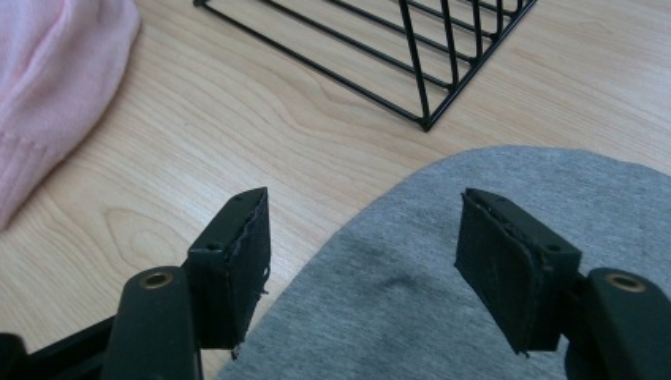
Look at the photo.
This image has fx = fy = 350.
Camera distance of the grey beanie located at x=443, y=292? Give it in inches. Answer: 5.4 in, roughly.
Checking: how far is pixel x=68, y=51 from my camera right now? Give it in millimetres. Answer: Maybe 219 mm.
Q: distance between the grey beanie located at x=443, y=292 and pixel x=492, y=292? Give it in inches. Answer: Looks like 2.1 in.
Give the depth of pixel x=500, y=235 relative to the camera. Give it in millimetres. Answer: 82 mm or so.
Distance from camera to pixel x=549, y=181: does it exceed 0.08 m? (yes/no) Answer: yes
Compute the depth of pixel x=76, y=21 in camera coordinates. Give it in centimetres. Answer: 23.0 cm from the camera.
